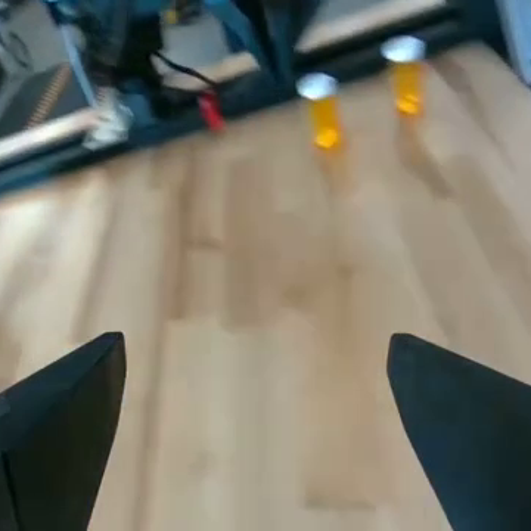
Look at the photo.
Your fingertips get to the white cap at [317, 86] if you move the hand 7.5 cm right, 6.4 cm up and 33.5 cm forward.
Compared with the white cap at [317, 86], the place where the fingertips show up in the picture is lower.
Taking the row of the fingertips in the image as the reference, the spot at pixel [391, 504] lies below it.
